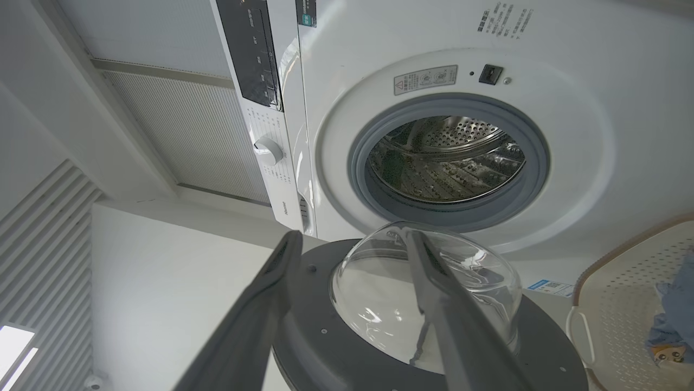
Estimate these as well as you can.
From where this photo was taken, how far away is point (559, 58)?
270 mm, roughly.
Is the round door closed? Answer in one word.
No
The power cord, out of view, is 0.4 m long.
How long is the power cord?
0.4 m
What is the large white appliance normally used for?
Washing clothes
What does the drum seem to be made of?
Perforated shiny metal
